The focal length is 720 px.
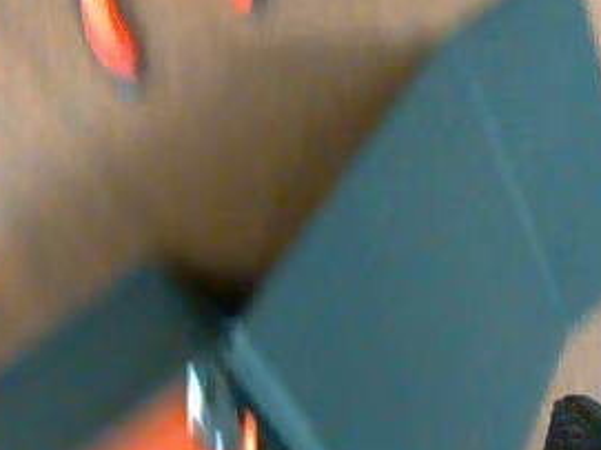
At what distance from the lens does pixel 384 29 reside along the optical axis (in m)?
0.32

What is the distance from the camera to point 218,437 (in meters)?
0.31

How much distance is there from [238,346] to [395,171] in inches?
4.15

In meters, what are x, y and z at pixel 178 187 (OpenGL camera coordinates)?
(-0.050, 0.016, -0.293)

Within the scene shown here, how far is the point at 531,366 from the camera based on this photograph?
0.40 m

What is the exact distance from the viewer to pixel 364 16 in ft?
1.01

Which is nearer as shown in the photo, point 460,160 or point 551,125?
point 460,160

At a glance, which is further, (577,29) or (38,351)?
(577,29)

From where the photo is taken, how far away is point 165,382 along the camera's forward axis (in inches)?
9.01

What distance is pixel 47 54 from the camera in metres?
0.25

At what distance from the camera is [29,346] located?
0.929ft

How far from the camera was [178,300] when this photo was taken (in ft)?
0.89

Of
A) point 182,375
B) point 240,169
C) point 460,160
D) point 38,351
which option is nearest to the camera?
point 182,375

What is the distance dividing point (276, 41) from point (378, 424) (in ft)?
0.52

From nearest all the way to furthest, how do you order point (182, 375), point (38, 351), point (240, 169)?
point (182, 375), point (38, 351), point (240, 169)

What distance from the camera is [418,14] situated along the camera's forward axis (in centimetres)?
32.2

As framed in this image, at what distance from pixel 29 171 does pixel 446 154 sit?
179 millimetres

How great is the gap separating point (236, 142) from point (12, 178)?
0.296 ft

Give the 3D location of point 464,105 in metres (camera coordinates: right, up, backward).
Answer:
(0.076, 0.057, -0.341)

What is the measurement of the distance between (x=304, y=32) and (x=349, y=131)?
5.0 centimetres

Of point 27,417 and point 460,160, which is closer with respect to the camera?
point 27,417

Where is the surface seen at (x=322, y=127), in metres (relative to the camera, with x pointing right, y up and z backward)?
(0.009, 0.043, -0.316)

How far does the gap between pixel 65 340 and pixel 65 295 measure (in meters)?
0.02
